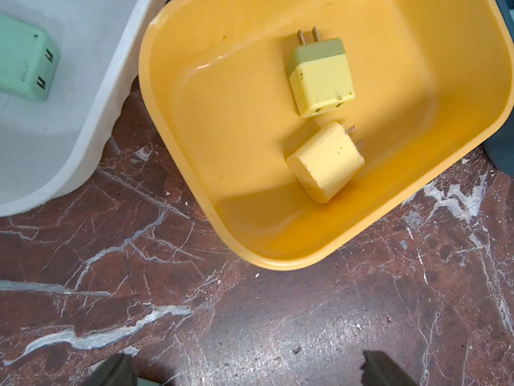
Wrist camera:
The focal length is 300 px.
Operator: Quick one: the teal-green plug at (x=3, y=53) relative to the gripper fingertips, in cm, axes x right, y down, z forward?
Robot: (-14.8, -13.4, 8.4)
